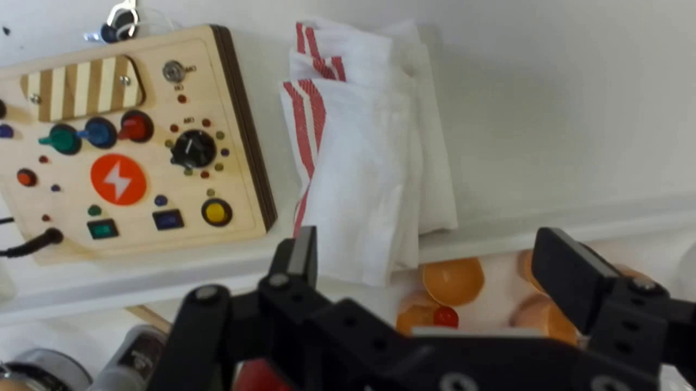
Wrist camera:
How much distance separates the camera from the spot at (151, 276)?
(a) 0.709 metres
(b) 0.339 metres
(b)
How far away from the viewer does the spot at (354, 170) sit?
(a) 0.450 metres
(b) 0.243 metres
(b)
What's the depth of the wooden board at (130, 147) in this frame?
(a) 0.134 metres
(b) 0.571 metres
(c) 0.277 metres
(c)
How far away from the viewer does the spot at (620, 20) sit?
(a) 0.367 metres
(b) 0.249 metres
(b)
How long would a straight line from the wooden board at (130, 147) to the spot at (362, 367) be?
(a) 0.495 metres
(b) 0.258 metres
(b)
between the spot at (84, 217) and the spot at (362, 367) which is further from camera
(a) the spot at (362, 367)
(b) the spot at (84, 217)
(b)
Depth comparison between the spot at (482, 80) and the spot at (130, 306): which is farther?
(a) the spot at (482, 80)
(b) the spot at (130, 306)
(b)
